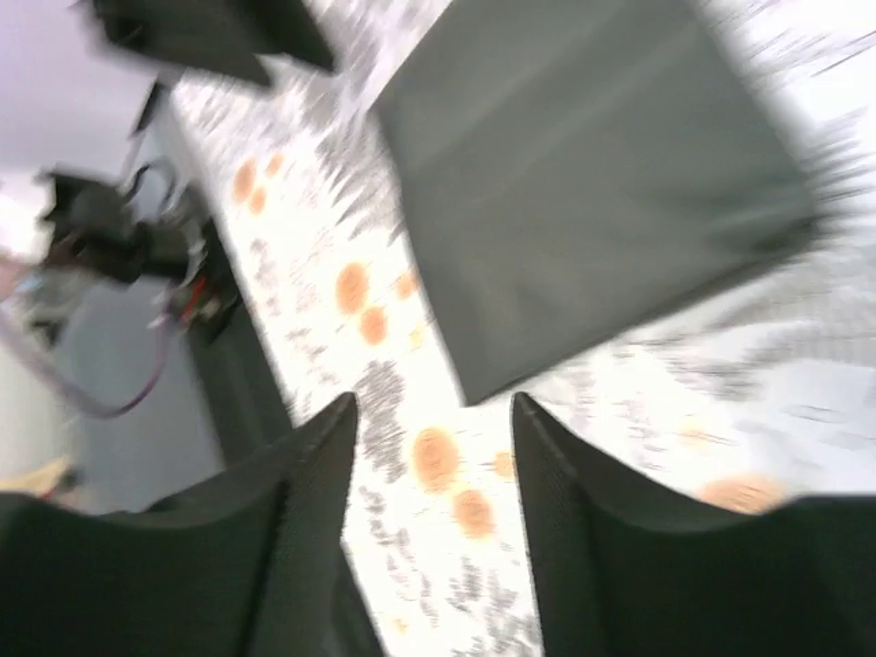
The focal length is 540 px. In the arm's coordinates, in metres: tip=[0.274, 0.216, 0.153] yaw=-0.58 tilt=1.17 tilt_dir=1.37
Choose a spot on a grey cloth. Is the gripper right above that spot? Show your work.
Grey cloth: at (597, 177)
Going straight down, the gripper lands at: (636, 408)
Offset right in the image ≈ -0.013 m
Offset up in the image ≈ 0.120 m
Image right, in the arm's axes = (cos(yaw), sin(yaw)) = (cos(-0.58), sin(-0.58)) = (0.836, -0.548)
Image up, in the arm's axes = (-sin(yaw), cos(yaw)) = (0.548, 0.836)
Move = offset right × image right + offset up × image up = -0.013 × (0.836, -0.548) + 0.120 × (0.548, 0.836) = (0.055, 0.107) m
New position = tip + move = (0.274, 0.216) + (0.055, 0.107) = (0.329, 0.323) m
Distance to move = √(0.055² + 0.107²) = 0.120 m
Lined up (within 0.02 m)? 0.120 ≥ 0.02, so no
